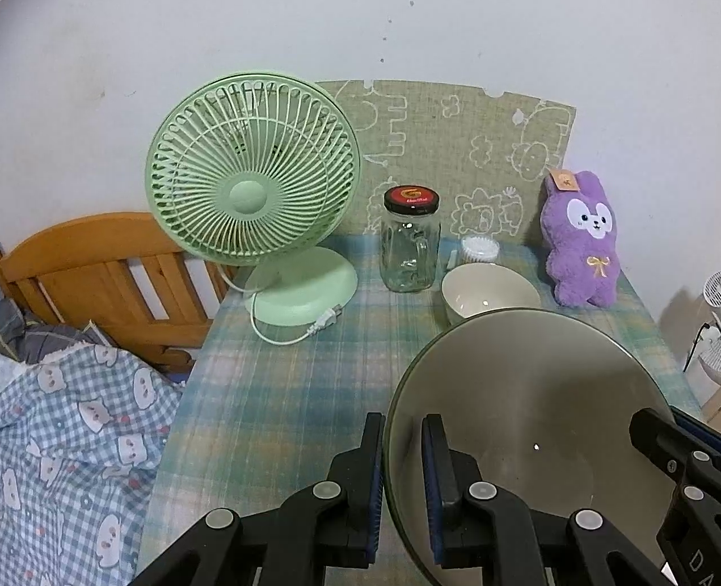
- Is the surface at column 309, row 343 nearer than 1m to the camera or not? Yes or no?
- Yes
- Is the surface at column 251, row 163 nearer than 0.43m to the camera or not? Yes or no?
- Yes
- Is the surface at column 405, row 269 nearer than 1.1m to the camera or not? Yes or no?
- Yes
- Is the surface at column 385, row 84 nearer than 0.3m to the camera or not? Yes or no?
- No
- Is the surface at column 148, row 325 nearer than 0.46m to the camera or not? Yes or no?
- No
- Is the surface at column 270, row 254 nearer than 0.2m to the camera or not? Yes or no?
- No
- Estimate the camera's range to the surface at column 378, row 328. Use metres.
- Somewhere near 0.457m.
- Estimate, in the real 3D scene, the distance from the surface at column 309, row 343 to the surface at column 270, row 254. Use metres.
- It comes to 0.130m.
